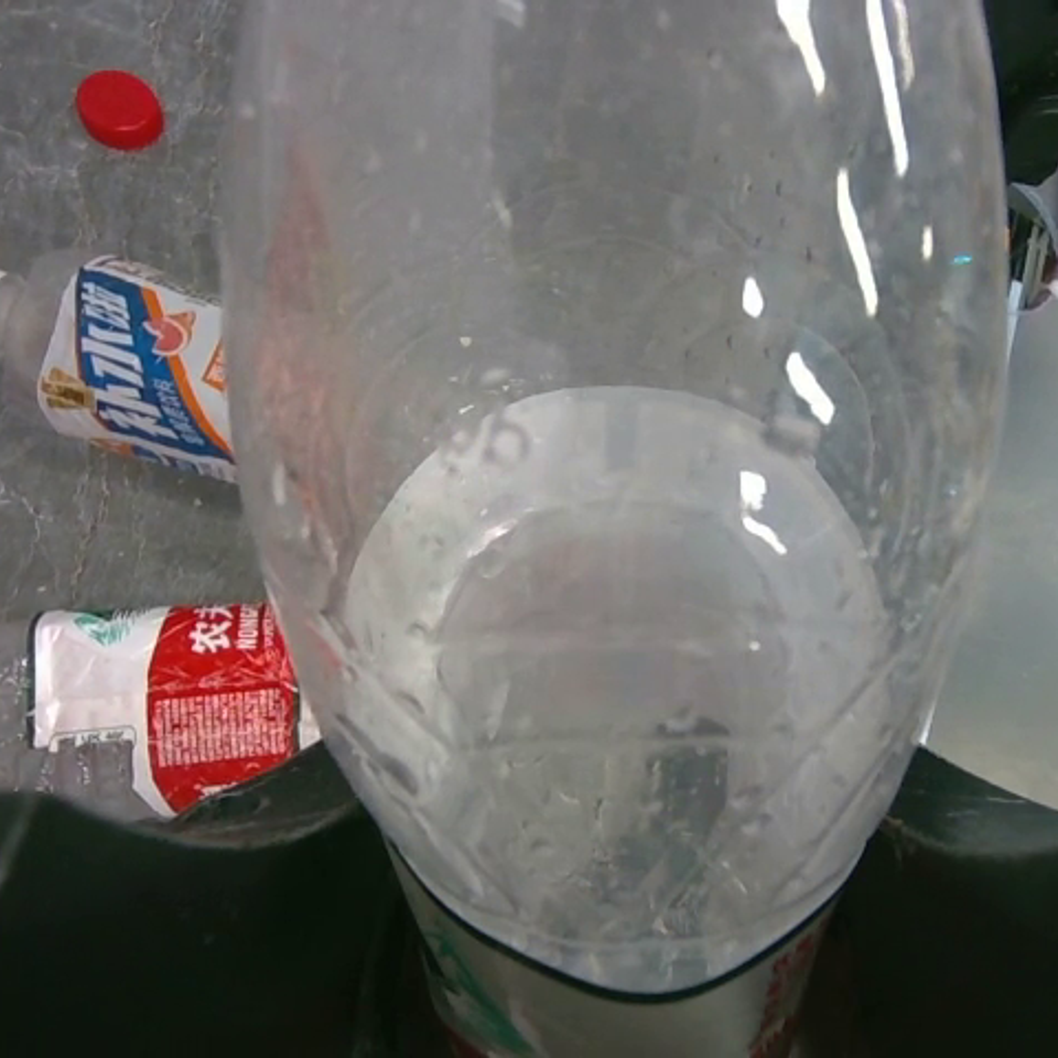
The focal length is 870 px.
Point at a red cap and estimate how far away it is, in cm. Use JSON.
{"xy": [117, 109], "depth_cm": 36.4}
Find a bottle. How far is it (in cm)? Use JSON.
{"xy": [106, 351], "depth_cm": 28.7}
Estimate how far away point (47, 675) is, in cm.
27.5
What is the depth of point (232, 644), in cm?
29.1
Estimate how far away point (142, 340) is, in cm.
29.1
